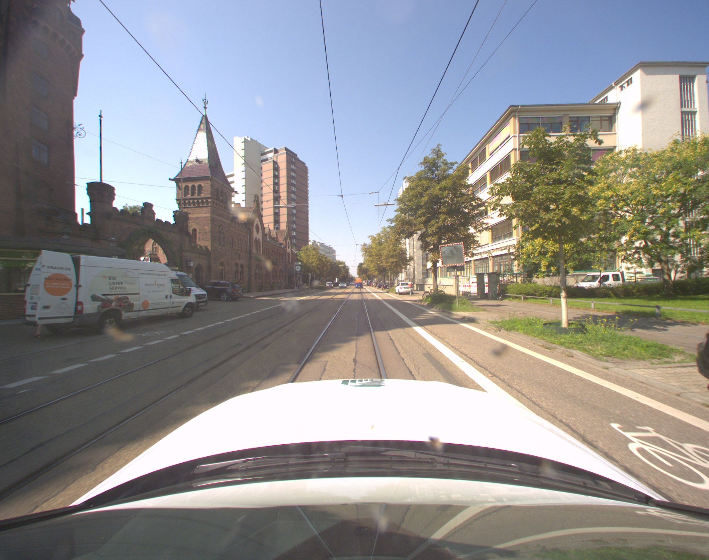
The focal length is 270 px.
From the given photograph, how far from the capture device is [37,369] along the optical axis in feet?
17.0

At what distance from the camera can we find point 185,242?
2327 centimetres

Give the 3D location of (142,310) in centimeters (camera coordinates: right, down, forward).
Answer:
(-843, 123, 1032)

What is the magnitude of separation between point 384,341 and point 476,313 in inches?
270

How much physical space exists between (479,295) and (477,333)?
45.6 ft

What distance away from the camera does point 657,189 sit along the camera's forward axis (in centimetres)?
1269

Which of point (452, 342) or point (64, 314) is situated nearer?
point (452, 342)

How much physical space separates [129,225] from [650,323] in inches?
1086

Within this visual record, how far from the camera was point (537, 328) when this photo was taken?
7.05 m

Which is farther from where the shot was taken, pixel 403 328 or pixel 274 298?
pixel 274 298

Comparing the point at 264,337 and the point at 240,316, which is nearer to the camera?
the point at 264,337

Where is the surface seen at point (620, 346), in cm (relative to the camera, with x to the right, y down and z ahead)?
(550, 141, 558)

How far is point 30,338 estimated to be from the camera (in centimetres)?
817

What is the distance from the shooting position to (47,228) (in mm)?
14275

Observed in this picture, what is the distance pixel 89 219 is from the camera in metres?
16.5

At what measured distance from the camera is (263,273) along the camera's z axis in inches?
1559

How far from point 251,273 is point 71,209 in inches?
713

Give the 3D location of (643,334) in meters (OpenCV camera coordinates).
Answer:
(7.14, 1.40, 6.66)

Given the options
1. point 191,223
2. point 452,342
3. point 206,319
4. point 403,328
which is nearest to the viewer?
point 452,342

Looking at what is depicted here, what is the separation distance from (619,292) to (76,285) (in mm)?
26339

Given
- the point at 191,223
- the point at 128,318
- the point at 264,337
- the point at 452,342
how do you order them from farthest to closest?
1. the point at 191,223
2. the point at 128,318
3. the point at 264,337
4. the point at 452,342

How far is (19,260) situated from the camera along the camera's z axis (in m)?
10.2

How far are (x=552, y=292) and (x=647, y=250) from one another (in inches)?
188
